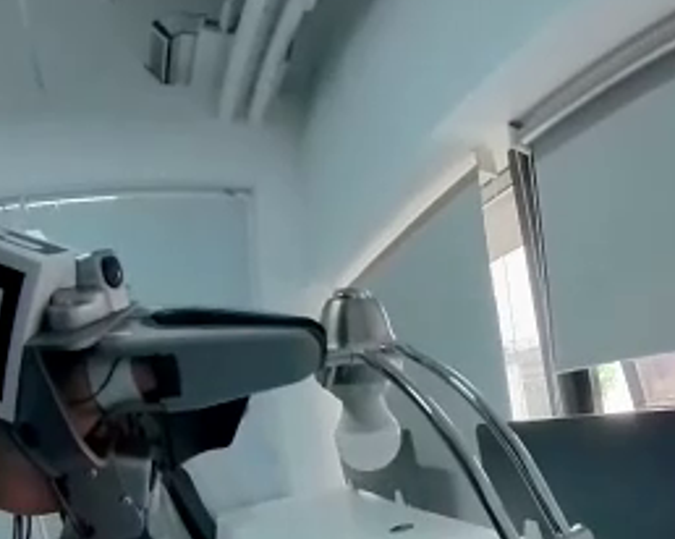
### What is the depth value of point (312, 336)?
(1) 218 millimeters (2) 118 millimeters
1

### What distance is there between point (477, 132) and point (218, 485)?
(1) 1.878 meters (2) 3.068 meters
1

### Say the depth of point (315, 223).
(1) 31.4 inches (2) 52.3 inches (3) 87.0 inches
3

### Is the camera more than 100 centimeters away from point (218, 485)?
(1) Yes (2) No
1

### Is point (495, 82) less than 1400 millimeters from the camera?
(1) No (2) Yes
2

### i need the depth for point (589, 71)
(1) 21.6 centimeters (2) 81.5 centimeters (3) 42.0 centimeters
2

